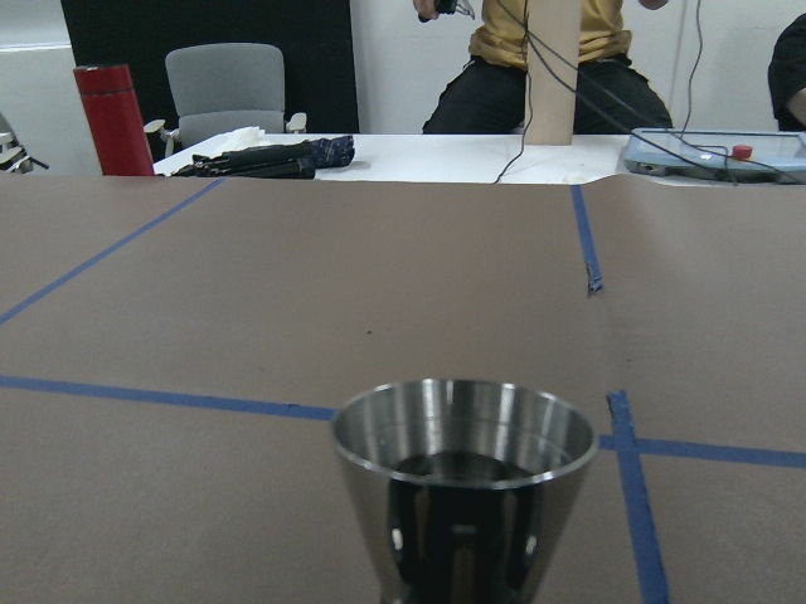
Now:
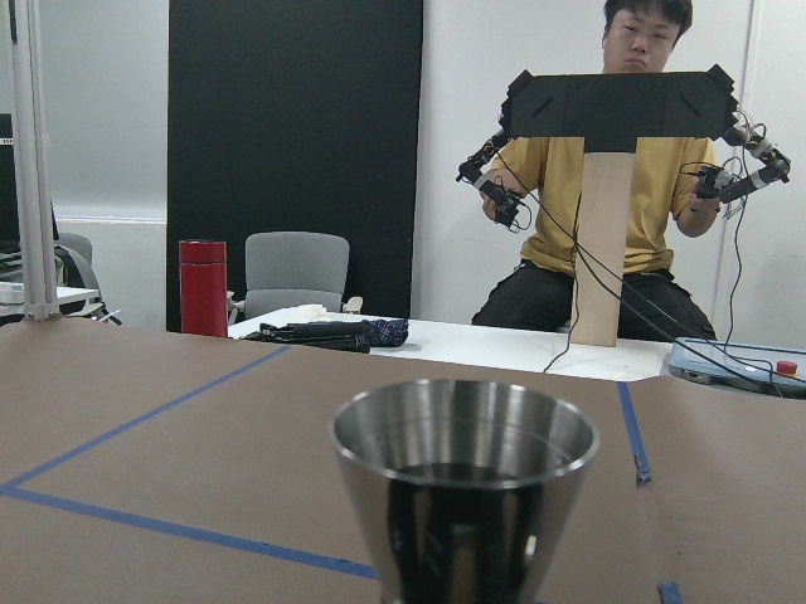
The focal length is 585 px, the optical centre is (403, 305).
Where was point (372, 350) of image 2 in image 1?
[317, 173]
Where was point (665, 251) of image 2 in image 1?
[623, 32]
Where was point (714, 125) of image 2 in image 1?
out of view
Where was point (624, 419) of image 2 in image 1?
[577, 225]
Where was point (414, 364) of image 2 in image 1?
[364, 187]
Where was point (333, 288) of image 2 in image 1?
[272, 106]
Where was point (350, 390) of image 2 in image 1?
[291, 223]
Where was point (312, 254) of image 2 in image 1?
[243, 69]
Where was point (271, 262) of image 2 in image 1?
[199, 82]
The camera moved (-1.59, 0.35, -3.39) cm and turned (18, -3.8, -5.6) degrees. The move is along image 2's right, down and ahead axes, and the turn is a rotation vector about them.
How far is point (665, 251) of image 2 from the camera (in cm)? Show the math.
Same point in image 1: (623, 32)
Lens distortion: small
Without the rotation = (623, 32) rotated by (-18, 3.8, 5.6) degrees = (664, 251)
Disparity in x = 664 - 665 = -1 px, too small to triangulate
Depth ≈ 162.2 cm
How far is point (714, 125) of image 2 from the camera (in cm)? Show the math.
Same point in image 1: out of view, so can't triangulate
Depth ≈ 110.1 cm
